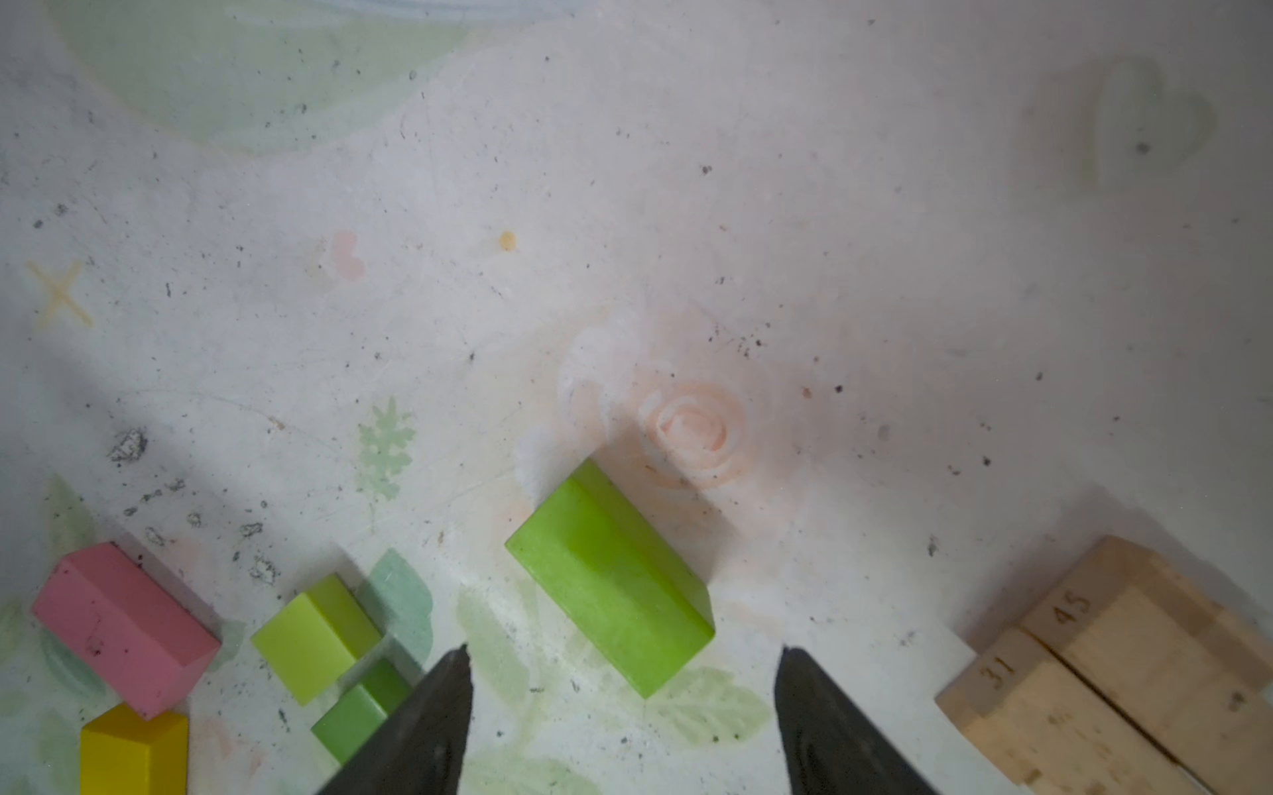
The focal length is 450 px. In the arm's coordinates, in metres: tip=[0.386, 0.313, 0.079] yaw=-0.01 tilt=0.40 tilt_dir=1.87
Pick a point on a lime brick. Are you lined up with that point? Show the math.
Lime brick: pixel (609, 578)
Where the gripper would land: (634, 598)
Gap right in the picture ≈ -0.007 m
Gap up in the picture ≈ 0.005 m
Picture right, in the arm's axes = (cos(yaw), sin(yaw)) = (cos(-0.01), sin(-0.01)) = (1.000, -0.010)
Picture up, in the arm's axes = (-sin(yaw), cos(yaw)) = (0.010, 1.000)
Move = gap right × picture right + gap up × picture up = -0.007 × (1.000, -0.010) + 0.005 × (0.010, 1.000) = (-0.007, 0.005) m
Goal = tip + move = (0.386, 0.313) + (-0.007, 0.005) = (0.379, 0.318) m
Length of the move = √((-0.007)² + 0.005²) = 0.009 m
Lined up (within 0.02 m)? 0.009 < 0.02, so yes
